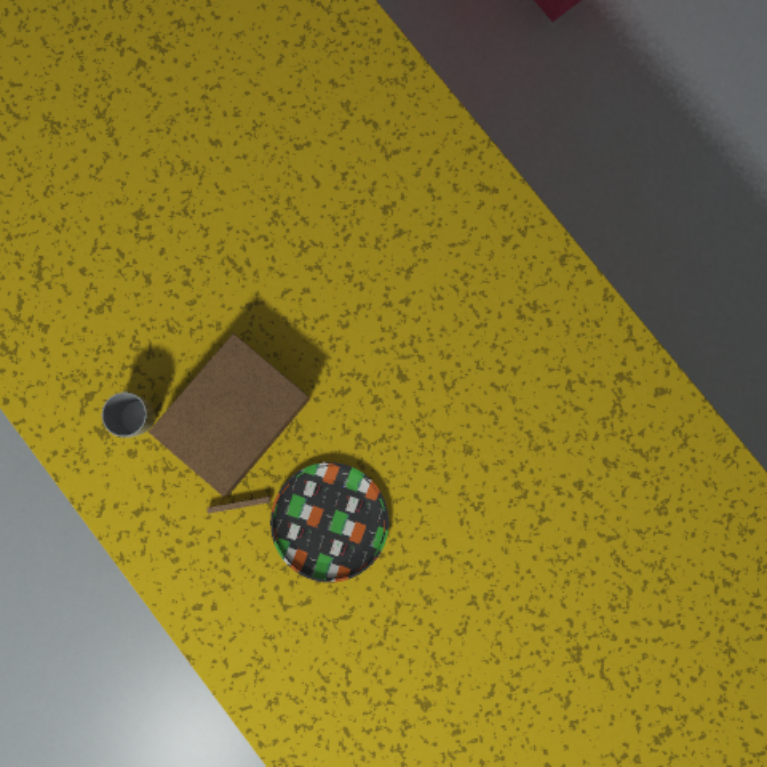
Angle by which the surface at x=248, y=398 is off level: 0 degrees
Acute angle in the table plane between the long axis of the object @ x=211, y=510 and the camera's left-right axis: 10 degrees
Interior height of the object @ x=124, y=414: 7.1 cm
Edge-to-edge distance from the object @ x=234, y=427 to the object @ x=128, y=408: 0.8 cm
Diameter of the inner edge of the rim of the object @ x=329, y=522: 16.0 cm
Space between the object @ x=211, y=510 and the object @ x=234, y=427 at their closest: 1.3 cm
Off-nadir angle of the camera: 6 degrees
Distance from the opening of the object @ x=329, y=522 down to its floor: 1.4 cm
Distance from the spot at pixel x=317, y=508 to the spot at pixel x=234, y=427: 17.3 cm
